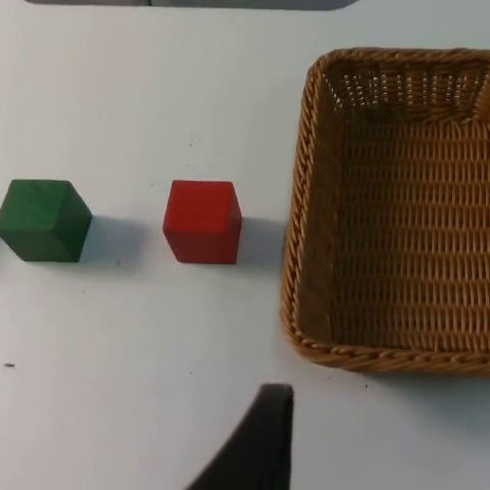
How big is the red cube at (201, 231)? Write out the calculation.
Actual size ≈ 6.7 cm
Endpoints: (201, 263), (203, 182)
Size in the image = √((203 - 201)² + (263 - 182)²) = 81 px
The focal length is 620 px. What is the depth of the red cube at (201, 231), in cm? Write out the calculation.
Distance from the camera = focal length × actual size / size in the image = 620 × 6.7 / 81 = 51.3 cm
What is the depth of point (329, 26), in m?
0.669
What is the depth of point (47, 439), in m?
0.452
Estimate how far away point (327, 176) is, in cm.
52.5
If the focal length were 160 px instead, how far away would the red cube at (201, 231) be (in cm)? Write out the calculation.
Distance from the camera = focal length × actual size / size in the image = 160 × 6.7 / 81 = 13.2 cm
